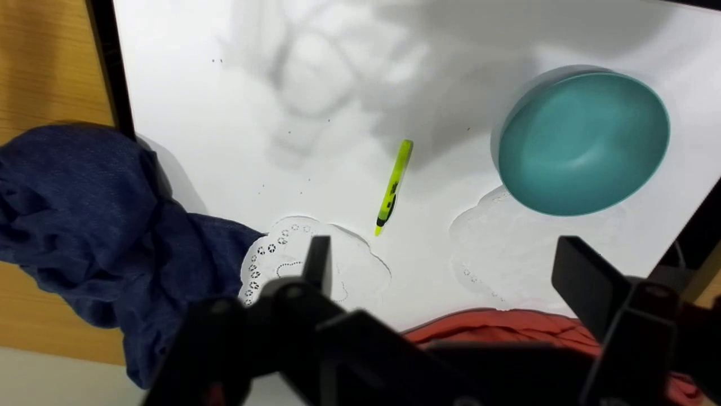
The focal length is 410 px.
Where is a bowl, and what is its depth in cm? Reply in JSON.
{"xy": [587, 128], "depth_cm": 49.8}
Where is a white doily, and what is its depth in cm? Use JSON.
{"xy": [274, 260], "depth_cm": 63.1}
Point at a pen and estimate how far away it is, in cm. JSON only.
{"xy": [406, 145], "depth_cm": 52.8}
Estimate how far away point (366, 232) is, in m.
0.611
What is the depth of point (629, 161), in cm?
47.9
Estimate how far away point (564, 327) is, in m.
0.632
